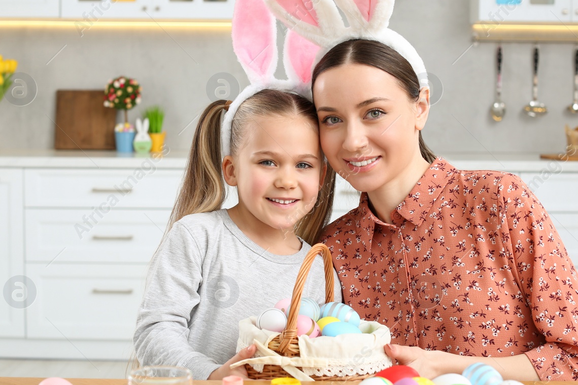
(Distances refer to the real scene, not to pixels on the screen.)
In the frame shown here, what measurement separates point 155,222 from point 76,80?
1.05 metres

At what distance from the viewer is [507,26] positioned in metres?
3.62

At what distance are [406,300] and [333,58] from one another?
1.71ft

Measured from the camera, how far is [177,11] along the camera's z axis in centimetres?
343

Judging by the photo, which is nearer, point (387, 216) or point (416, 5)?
point (387, 216)

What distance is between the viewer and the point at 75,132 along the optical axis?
3.73 metres

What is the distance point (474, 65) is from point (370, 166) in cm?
240

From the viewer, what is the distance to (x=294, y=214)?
1.54 m

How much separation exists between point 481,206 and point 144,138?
2358mm

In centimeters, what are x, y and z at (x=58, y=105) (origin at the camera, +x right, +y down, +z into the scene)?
(-115, -43, 376)

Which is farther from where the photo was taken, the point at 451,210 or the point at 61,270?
the point at 61,270

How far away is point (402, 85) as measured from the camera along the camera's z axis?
153 centimetres

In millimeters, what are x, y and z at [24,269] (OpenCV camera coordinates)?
(-1136, 330, 3239)

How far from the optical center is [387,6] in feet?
4.86

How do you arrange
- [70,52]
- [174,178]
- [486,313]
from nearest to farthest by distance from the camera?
[486,313] → [174,178] → [70,52]

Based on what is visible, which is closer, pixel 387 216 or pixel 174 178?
pixel 387 216

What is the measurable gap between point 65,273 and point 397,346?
2341 mm

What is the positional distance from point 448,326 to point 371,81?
1.69 ft

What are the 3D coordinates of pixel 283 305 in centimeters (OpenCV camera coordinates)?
(-1, 20, 133)

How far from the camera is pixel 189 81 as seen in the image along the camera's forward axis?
3766mm

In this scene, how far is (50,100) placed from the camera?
12.5ft

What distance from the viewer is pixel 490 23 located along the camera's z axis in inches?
140

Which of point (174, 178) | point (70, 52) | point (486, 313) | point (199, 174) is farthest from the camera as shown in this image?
point (70, 52)
